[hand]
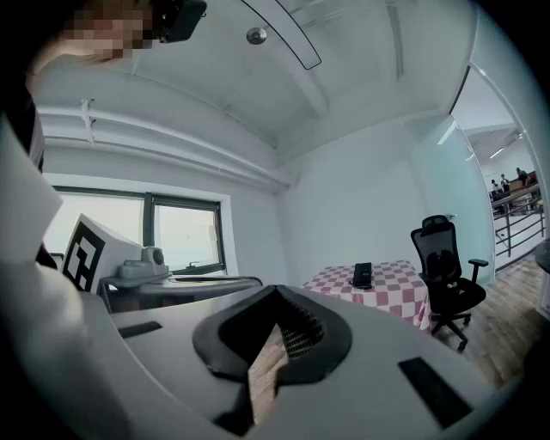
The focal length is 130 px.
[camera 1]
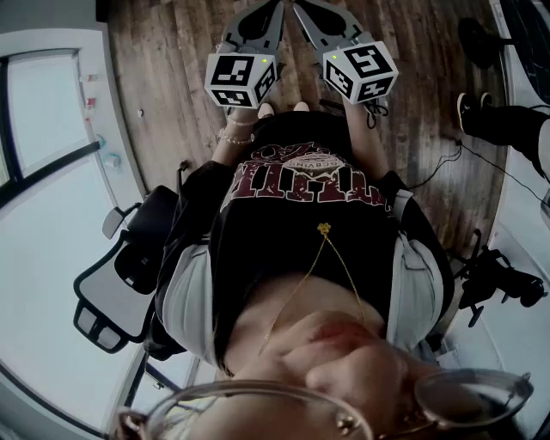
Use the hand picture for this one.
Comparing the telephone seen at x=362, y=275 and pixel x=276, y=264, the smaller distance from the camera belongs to the telephone seen at x=362, y=275.
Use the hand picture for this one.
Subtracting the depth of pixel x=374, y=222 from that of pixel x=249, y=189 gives forty-eight centimetres.
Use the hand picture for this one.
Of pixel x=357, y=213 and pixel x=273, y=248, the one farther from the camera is pixel x=273, y=248.
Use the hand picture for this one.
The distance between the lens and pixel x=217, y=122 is one hundred fifty-eight centimetres.
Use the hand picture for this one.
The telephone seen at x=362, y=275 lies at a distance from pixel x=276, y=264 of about one hundred fifty centimetres.
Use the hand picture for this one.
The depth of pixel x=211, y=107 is one hundred fifty-two centimetres.
